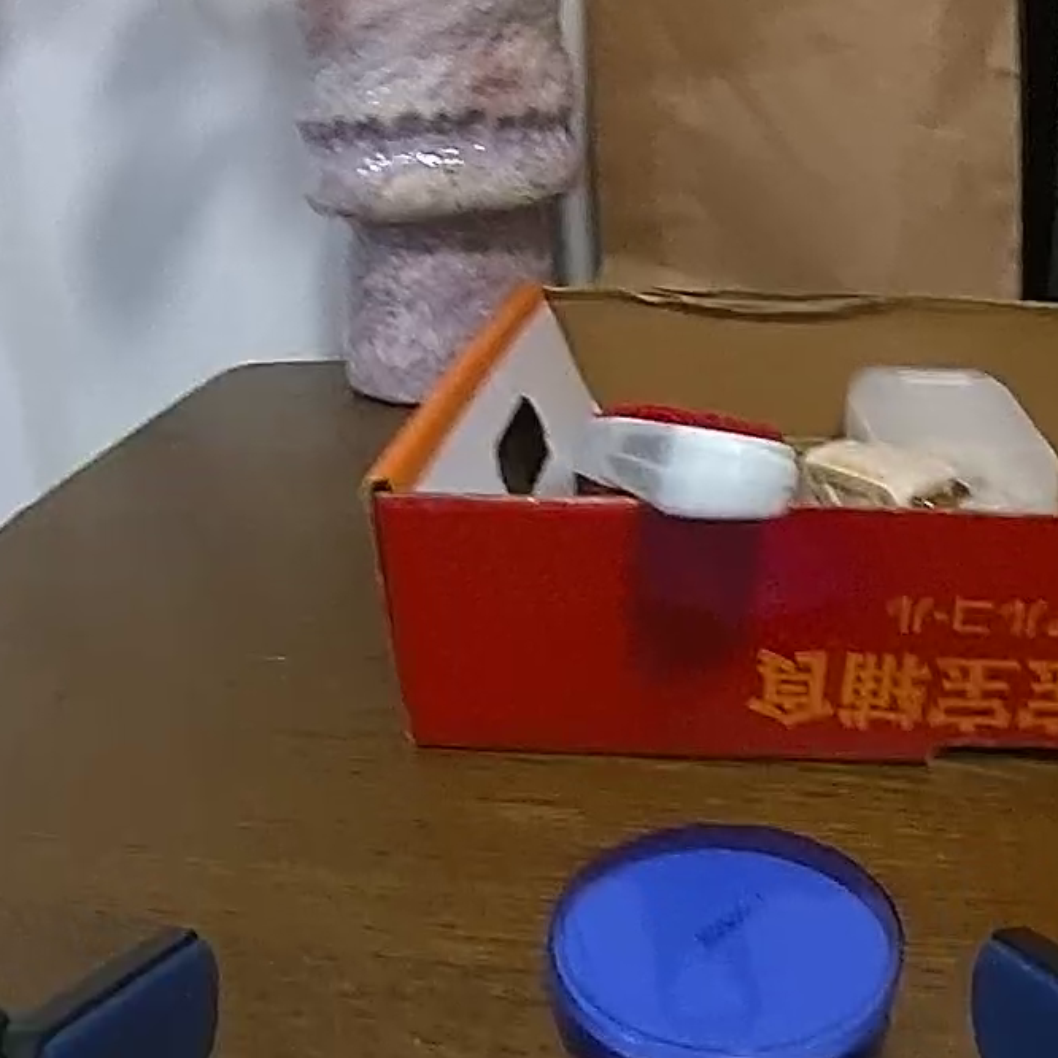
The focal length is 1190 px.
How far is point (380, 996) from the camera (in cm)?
22.9
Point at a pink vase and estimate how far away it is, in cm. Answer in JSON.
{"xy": [436, 137], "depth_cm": 49.1}
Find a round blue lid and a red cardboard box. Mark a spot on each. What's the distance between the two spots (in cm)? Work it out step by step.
Round blue lid: pixel (723, 973), depth ≈ 21.4 cm
Red cardboard box: pixel (985, 628), depth ≈ 26.8 cm
Difference in the image plane ≈ 9.4 cm
Depth difference = 26.8 − 21.4 = 5.4 cm
Distance = √(difference in the image plane² + depth difference²) = √(9.4² + 5.4²) = 10.8 cm
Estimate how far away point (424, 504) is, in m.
0.268
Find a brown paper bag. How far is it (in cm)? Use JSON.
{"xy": [804, 80], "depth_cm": 50.4}
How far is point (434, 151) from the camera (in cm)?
49.3
